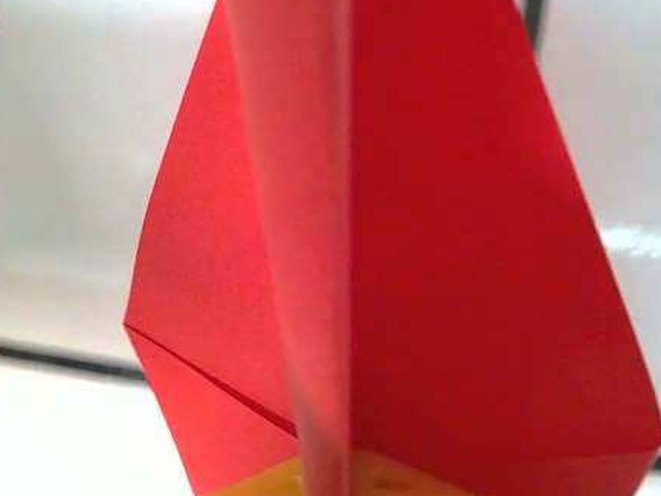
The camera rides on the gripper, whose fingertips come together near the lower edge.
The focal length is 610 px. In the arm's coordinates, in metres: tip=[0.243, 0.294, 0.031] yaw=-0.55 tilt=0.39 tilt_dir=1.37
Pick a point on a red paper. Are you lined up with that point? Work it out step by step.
Red paper: at (461, 275)
Where the gripper would land: (346, 455)
Error right in the picture ≈ 0.019 m
Error up in the picture ≈ 0.032 m
Picture right, in the arm's axes = (cos(yaw), sin(yaw)) = (cos(-0.55), sin(-0.55)) = (0.853, -0.523)
Picture up, in the arm's axes = (-sin(yaw), cos(yaw)) = (0.523, 0.853)
Move = error right · picture right + error up · picture up = 0.019 · (0.853, -0.523) + 0.032 · (0.523, 0.853) = (0.033, 0.017) m
New position = tip + move = (0.243, 0.294) + (0.033, 0.017) = (0.276, 0.311) m
Distance to move = √(0.033² + 0.017²) = 0.037 m
Lined up (within 0.02 m)? 0.037 ≥ 0.02, so no
